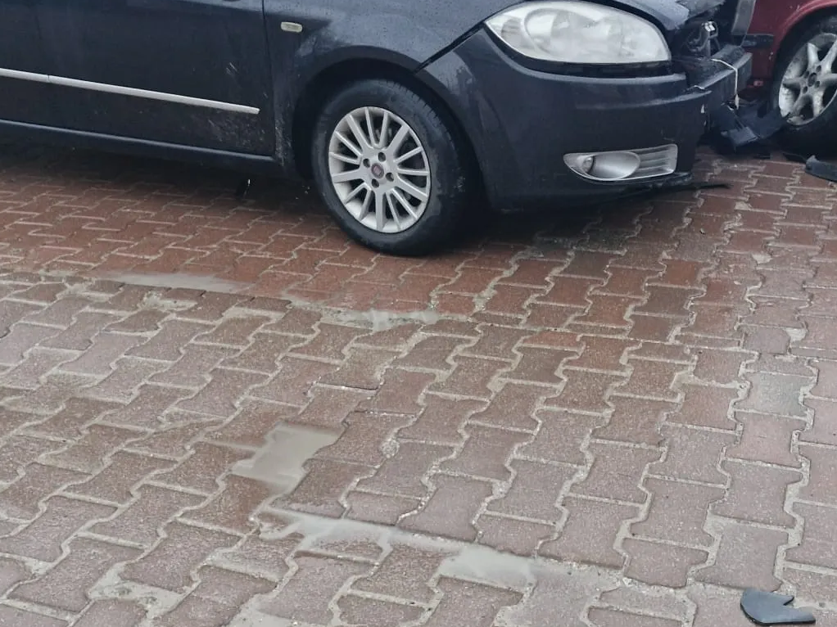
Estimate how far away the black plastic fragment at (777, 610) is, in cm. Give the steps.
Endpoints: (739, 605), (814, 614)
Actual span ≈ 17.1 cm
Span in the image = sqrt((814 - 739)^2 + (614 - 605)^2) = 76 px
Focal length ≈ 1230 px
Depth = focal length * actual span / span in the image = 1230 * 17.1 / 76 = 276.8 cm
